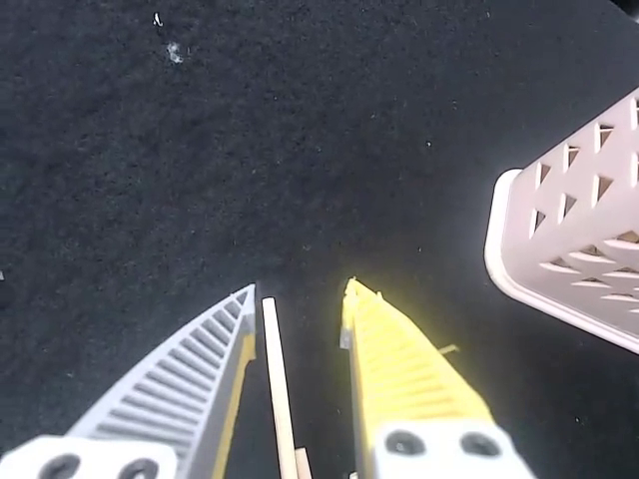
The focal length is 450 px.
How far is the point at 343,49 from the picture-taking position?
0.823 ft

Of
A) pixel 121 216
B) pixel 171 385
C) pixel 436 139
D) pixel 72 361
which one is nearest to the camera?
pixel 171 385

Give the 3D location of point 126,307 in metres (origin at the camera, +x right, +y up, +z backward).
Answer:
(-0.067, -0.028, -0.169)

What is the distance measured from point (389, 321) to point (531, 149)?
0.187 m

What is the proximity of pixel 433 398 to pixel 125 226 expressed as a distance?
138 millimetres

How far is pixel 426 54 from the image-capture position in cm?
26.7

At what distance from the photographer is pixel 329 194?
0.212 m

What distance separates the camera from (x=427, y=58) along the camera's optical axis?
266 millimetres

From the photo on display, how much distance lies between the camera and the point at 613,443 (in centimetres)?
20.0

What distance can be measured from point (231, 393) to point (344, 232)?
0.111 m

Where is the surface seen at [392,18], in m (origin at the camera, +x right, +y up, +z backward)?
(0.051, 0.127, -0.271)

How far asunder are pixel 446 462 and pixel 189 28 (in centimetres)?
22.4

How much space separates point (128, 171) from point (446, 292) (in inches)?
5.88

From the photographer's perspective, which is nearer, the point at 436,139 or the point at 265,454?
the point at 265,454

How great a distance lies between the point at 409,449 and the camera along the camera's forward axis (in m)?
0.080

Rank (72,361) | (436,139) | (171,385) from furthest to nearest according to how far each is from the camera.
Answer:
(436,139)
(72,361)
(171,385)

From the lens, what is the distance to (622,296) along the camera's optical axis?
0.187 meters

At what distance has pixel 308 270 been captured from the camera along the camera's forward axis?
0.636 feet

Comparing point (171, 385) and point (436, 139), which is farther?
point (436, 139)

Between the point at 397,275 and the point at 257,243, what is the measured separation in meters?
0.065

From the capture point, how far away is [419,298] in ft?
0.665

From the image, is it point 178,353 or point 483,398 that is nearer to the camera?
point 178,353

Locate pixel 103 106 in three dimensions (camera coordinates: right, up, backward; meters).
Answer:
(-0.089, 0.055, -0.199)
